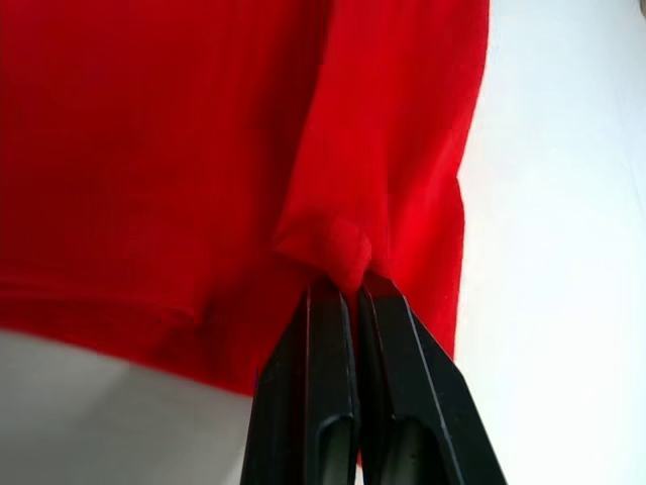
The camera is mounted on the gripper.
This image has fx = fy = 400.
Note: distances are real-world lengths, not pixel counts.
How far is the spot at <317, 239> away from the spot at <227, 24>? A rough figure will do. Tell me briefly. Just about 7 cm.
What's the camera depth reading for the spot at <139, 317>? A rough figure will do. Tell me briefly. Close to 8 cm.
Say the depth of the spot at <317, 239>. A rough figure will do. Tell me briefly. 9 cm, roughly.
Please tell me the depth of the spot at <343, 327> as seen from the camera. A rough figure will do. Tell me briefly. About 7 cm from the camera.
